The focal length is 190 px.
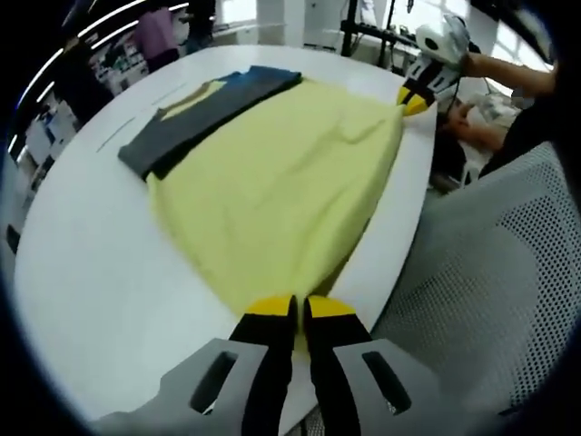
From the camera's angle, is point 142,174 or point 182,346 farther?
point 142,174

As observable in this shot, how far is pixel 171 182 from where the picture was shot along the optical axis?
6.78 inches

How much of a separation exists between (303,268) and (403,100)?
0.288 m

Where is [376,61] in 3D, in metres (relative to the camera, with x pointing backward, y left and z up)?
(-1.272, -0.724, 1.435)

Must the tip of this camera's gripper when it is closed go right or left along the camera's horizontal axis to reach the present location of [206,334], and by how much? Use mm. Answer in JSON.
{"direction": "left", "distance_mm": 64}

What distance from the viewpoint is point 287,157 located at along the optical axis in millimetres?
192

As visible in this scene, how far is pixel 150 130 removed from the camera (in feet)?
0.758

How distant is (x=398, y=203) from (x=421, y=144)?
5.33 inches

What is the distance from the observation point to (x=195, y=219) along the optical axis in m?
0.149

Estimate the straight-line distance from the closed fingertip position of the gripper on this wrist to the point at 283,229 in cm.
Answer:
4.7

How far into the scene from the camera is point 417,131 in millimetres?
248

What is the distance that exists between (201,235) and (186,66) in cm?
76.7

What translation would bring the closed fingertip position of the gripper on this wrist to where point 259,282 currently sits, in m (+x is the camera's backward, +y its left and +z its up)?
(-0.002, 0.025, 0.003)

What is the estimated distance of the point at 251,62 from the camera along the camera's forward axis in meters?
0.419

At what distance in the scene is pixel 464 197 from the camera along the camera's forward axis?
5.29 inches

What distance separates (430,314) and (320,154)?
17.9 centimetres

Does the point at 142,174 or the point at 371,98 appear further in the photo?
the point at 371,98

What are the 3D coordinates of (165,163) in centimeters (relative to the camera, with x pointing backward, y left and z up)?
(-18.8, 16.2, 6.3)

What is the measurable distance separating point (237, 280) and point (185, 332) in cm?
6.2

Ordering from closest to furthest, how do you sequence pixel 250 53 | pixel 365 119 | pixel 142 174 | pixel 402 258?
pixel 402 258
pixel 142 174
pixel 365 119
pixel 250 53

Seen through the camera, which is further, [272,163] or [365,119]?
[365,119]

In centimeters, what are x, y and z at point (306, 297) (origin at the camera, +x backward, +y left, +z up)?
(-11.1, -0.5, -5.1)

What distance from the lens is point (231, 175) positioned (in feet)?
0.583

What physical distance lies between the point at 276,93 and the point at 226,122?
11.0 centimetres

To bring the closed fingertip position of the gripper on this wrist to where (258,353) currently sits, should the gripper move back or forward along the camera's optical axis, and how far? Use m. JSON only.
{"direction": "back", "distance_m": 0.069}

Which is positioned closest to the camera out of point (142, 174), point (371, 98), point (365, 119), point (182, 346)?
point (182, 346)

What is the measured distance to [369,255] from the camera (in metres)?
0.144
